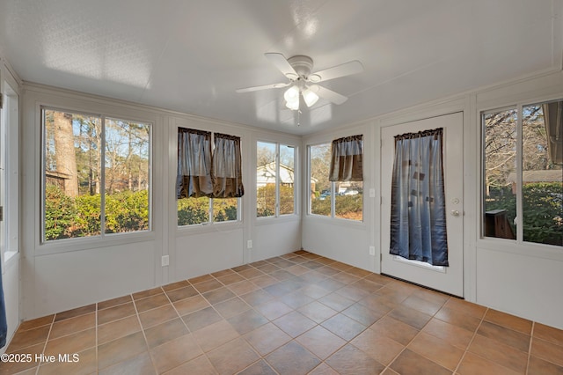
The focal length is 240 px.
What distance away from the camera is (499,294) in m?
2.47

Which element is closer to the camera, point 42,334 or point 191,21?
point 191,21

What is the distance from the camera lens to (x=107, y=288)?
2766 mm

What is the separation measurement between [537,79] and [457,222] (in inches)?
60.6

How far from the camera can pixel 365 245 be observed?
3.69 meters

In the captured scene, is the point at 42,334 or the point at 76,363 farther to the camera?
the point at 42,334

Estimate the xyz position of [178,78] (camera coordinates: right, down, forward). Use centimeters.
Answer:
(-98, -103, 229)

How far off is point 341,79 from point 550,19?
4.41 ft

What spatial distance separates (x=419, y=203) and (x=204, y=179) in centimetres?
291

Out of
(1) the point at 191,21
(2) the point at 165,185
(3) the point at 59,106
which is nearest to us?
(1) the point at 191,21

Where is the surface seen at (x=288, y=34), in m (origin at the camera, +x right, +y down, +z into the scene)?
(0.04, -1.01, 1.60)

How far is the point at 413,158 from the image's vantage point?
3129mm

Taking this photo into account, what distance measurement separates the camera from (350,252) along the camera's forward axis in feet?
12.8

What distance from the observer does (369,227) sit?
3.63 m

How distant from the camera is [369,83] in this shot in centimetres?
237

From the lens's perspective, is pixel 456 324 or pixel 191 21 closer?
pixel 191 21

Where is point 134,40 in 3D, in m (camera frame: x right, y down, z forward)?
(-1.03, -1.03, 1.69)

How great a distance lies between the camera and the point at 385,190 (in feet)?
11.3

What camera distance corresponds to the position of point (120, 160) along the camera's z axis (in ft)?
9.55

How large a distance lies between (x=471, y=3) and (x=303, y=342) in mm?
2587

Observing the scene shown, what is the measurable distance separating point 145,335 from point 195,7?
2.53 m

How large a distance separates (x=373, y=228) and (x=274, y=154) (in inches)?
82.3

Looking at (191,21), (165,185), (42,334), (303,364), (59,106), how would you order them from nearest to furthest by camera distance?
(191,21)
(303,364)
(42,334)
(59,106)
(165,185)
